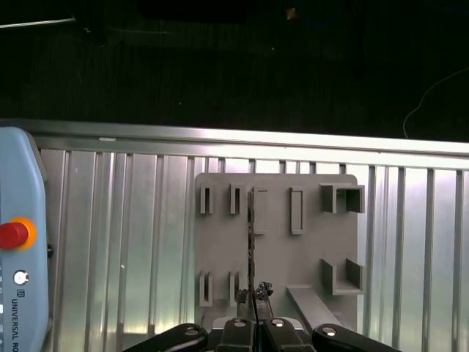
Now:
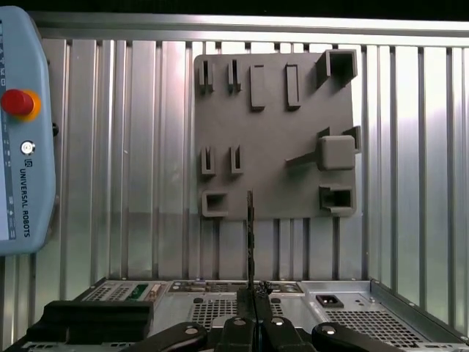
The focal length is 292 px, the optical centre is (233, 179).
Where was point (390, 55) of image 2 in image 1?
[399, 172]
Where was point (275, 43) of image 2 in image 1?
[281, 161]
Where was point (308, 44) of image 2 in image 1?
[314, 162]
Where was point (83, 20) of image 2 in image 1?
[83, 131]
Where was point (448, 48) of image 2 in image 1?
[458, 170]
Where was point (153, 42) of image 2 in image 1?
[154, 155]
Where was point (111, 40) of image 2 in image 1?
[111, 153]
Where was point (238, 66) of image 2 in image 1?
[241, 191]
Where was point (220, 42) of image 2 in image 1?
[223, 158]
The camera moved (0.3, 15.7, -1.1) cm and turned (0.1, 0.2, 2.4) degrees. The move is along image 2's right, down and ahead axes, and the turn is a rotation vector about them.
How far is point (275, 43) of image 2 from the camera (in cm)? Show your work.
Match in image 1: (281, 161)
Lens distortion: small
Without the rotation = (281, 161) rotated by (-0.1, -0.2, -2.4) degrees = (279, 160)
Parallax in y = 160 − 43 = 117 px
Pixels from centre = 160 − 179 = -19 px
Depth = (focal length × move down − pixels from centre × move ahead) / parallax = (292 × 15.7 − (-19) × (-1.1)) / 117 = (4584.4 − 20.9) / 117 = 4563.5 / 117 = 39.0 cm
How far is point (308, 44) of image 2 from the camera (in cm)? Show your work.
Match in image 1: (314, 162)
Lens distortion: small
Without the rotation = (314, 162) rotated by (-0.1, -0.2, -2.4) degrees = (312, 159)
Parallax in y = 159 − 44 = 115 px
Pixels from centre = 159 − 179 = -20 px
Depth = (focal length × move down − pixels from centre × move ahead) / parallax = (292 × 15.7 − (-20) × (-1.1)) / 115 = (4584.4 − 22) / 115 = 4562.4 / 115 = 39.7 cm
